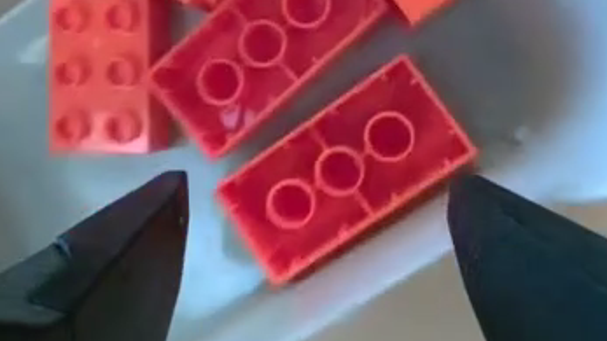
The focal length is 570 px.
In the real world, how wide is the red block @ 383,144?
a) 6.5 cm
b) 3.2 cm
b) 3.2 cm
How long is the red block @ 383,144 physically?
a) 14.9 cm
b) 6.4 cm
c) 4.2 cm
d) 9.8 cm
b) 6.4 cm
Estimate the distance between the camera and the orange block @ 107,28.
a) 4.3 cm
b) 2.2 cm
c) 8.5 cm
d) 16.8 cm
d) 16.8 cm
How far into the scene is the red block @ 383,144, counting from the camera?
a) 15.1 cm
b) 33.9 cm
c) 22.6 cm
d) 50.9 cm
a) 15.1 cm
